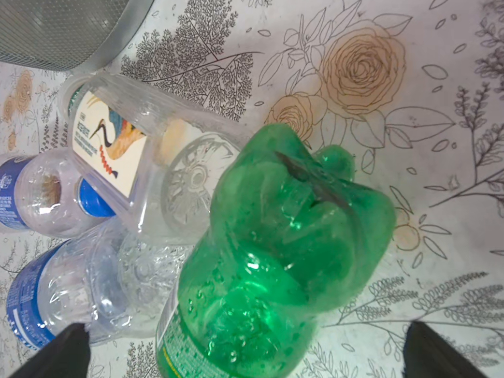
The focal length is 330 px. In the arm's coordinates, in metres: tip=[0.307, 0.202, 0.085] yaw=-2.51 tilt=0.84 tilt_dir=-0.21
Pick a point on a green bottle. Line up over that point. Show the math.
Green bottle: pixel (272, 266)
Spot straight below the gripper: (268, 328)
Error right in the image ≈ 0.006 m
Error up in the image ≈ 0.020 m
Image right, in the arm's axes = (cos(yaw), sin(yaw)) = (cos(-2.51), sin(-2.51)) = (-0.807, -0.590)
Image up, in the arm's axes = (-sin(yaw), cos(yaw)) = (0.590, -0.807)
Move = error right × image right + error up × image up = 0.006 × (-0.807, -0.590) + 0.020 × (0.590, -0.807) = (0.007, -0.020) m
Target = tip + move = (0.307, 0.202) + (0.007, -0.020) = (0.314, 0.182) m
Distance to move = √(0.007² + (-0.020)²) = 0.021 m
Lined up already (within 0.02 m)? 0.021 ≥ 0.02, so no
